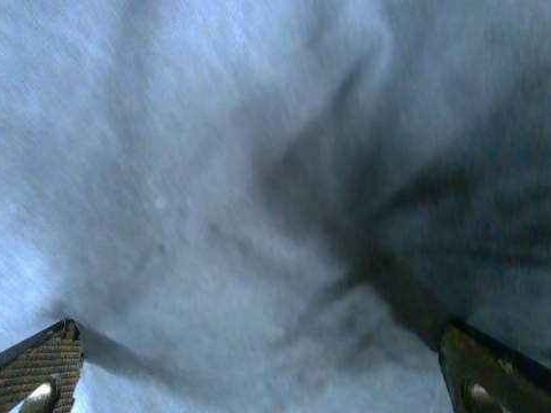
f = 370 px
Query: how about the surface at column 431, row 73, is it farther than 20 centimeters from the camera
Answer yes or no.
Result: no
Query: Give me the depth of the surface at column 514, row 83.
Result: 8.6 centimeters
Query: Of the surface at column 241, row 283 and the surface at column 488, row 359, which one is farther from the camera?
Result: the surface at column 241, row 283
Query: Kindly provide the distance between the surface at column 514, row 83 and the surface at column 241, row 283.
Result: 8.1 centimeters
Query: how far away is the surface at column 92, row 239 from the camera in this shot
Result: 8.9 centimeters
